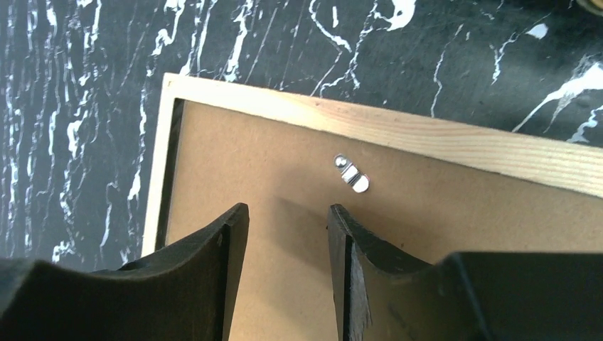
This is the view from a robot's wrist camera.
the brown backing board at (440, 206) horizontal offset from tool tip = 6.7 centimetres to the right.
